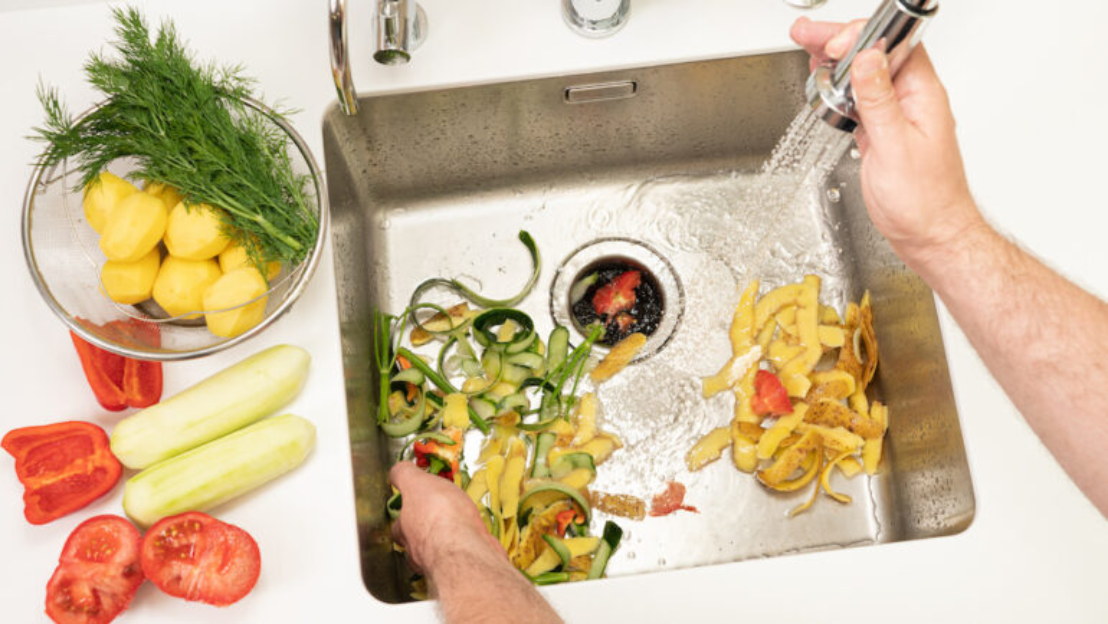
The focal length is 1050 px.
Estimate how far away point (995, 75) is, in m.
0.797
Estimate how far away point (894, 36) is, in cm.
60.0
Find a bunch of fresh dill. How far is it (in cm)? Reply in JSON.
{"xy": [187, 137], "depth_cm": 71.6}
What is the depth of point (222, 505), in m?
0.721
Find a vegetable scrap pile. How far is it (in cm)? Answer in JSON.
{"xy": [507, 421], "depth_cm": 87.0}
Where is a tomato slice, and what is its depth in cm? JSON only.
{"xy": [200, 558], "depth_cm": 67.4}
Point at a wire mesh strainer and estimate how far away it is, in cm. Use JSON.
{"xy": [84, 260], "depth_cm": 72.8}
